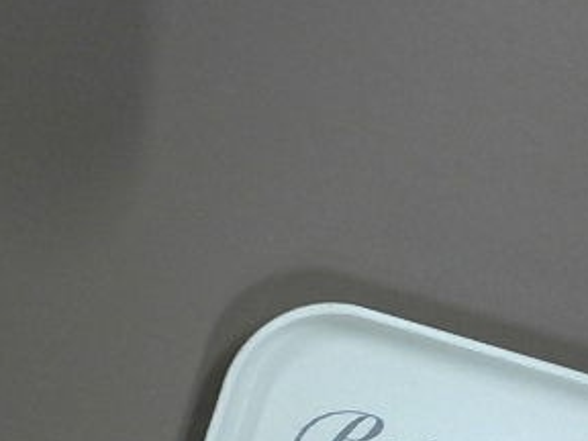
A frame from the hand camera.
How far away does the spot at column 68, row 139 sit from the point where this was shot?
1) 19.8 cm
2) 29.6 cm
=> 2) 29.6 cm
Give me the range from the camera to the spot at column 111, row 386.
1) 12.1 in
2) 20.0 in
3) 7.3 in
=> 1) 12.1 in
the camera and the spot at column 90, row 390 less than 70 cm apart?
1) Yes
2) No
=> 1) Yes
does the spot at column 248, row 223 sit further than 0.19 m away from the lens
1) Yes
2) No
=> 1) Yes
